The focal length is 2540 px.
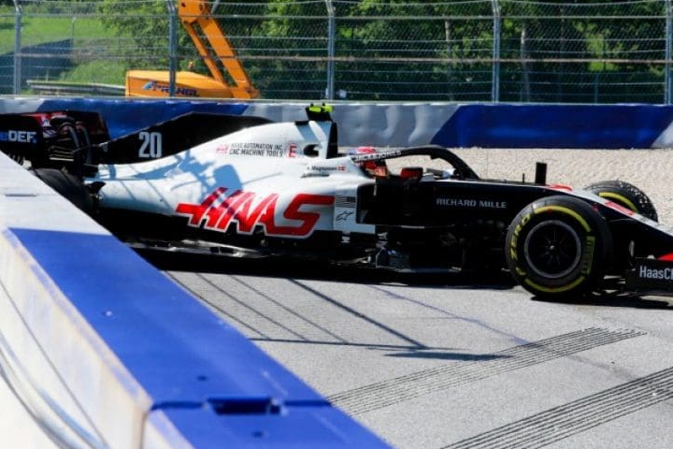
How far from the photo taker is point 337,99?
40.4 m

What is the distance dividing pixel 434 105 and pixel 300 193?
17.7 metres

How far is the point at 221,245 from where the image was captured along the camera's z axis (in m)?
18.5

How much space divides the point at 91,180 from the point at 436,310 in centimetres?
447

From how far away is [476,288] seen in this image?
1814cm

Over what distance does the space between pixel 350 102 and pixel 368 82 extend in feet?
11.3

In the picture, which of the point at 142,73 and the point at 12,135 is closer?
the point at 12,135

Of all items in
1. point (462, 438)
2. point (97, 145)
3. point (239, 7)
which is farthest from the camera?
point (239, 7)

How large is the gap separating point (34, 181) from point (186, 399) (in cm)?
602

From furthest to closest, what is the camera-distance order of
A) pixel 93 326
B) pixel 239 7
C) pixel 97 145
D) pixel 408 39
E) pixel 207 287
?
1. pixel 239 7
2. pixel 408 39
3. pixel 97 145
4. pixel 207 287
5. pixel 93 326

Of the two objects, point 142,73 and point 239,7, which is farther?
point 239,7

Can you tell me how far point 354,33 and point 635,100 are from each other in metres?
4.74

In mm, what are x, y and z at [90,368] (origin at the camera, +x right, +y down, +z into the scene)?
(-494, 288, 5115)

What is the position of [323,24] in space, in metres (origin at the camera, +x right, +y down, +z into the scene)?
(-0.22, -3.43, 43.73)

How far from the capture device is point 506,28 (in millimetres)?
39208

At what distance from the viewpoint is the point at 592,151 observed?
3501cm

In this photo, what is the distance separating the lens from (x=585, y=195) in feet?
57.6

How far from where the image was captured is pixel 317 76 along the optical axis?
41509 millimetres

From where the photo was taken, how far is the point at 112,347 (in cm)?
499

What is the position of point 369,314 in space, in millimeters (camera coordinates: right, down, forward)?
(206, 559, 15773)

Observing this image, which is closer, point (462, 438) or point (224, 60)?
point (462, 438)

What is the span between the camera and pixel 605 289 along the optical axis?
58.2 ft

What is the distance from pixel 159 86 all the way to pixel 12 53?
135 inches
